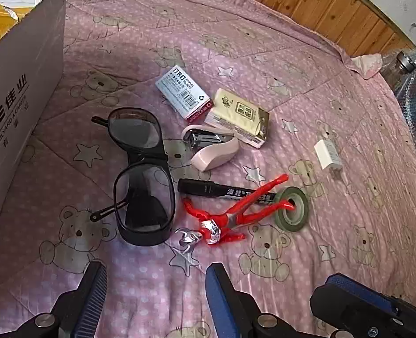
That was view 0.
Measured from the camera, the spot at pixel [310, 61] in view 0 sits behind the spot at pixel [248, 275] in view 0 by 36.0 centimeters.
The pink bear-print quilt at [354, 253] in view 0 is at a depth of 30.7 centimeters.
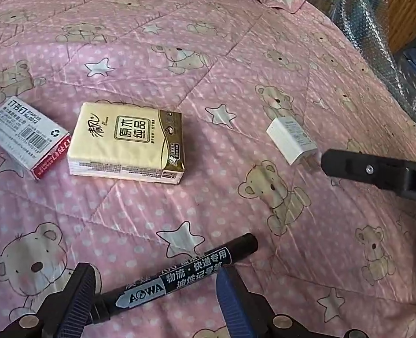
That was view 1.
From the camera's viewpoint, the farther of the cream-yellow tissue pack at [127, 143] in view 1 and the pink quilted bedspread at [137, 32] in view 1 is the pink quilted bedspread.
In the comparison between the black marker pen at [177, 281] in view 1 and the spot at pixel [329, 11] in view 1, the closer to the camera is the black marker pen at [177, 281] in view 1.
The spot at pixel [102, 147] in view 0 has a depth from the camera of 24.7 centimeters.
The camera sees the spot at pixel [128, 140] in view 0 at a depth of 24.4 centimeters.
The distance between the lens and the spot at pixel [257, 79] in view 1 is 31.3 centimeters.
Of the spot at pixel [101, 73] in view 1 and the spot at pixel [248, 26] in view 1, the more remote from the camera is the spot at pixel [248, 26] in view 1.
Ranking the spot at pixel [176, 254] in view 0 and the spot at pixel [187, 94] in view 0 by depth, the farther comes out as the spot at pixel [187, 94] in view 0.
